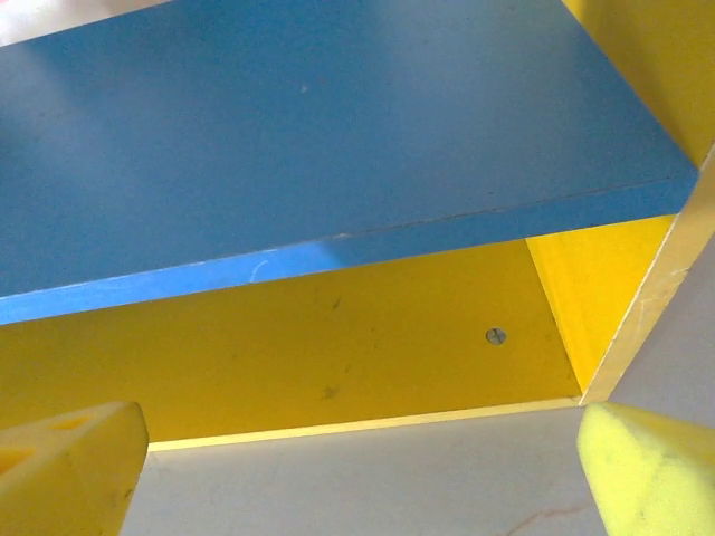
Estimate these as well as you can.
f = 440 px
Along the viewing direction, how far away is the spot at (84,220)?
A: 44.5 cm B: 19.7 cm C: 29.6 cm D: 13.1 cm
Answer:
D
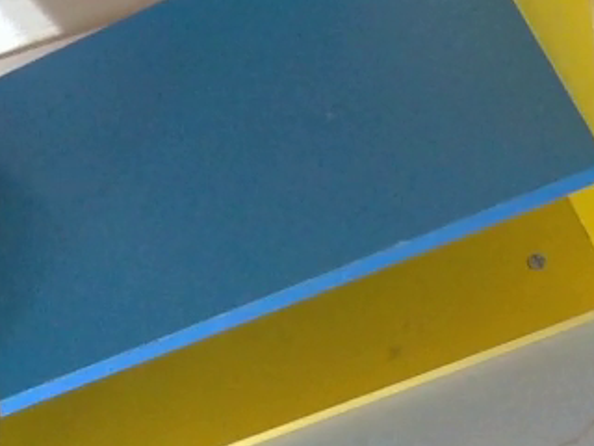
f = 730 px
Along the viewing direction, how far away is the spot at (537,363)?
A: 25.5 cm B: 36.9 cm
Answer:
B
